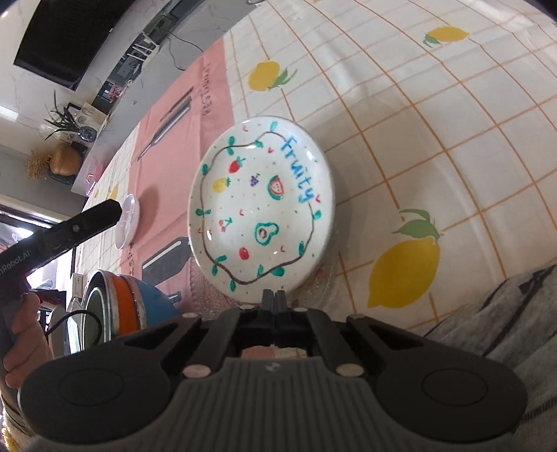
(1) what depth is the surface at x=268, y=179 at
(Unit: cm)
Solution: Roughly 17.7 cm.
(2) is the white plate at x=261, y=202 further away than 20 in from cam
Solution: No.
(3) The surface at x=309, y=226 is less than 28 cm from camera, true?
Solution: Yes.
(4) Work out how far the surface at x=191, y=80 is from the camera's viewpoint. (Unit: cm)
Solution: Maybe 42.0 cm.
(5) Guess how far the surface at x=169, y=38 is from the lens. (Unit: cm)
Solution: Roughly 120.2 cm from the viewpoint.
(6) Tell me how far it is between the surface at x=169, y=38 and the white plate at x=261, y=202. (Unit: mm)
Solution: It comes to 1716 mm.
